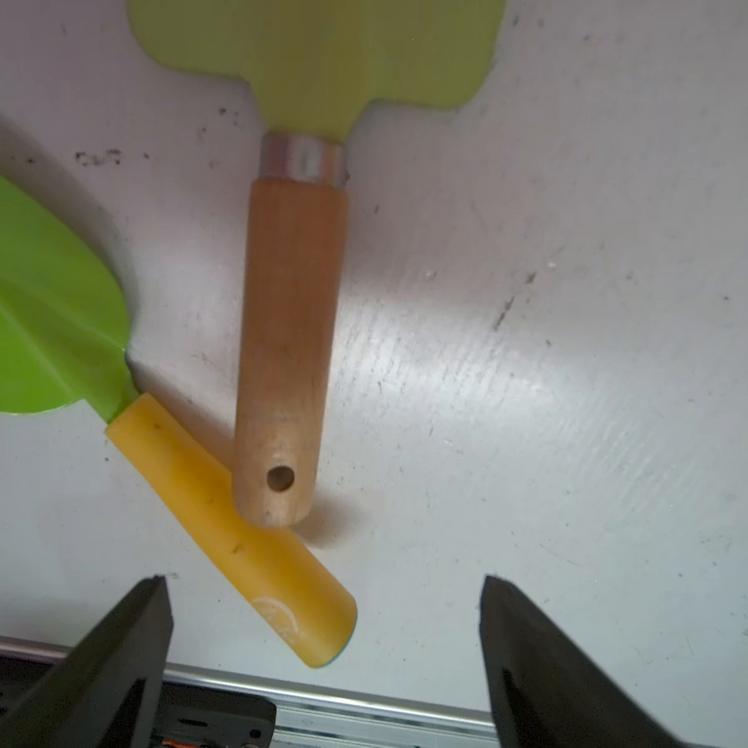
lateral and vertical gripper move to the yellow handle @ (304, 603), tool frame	1 cm left, 4 cm down
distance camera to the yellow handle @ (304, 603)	13 cm
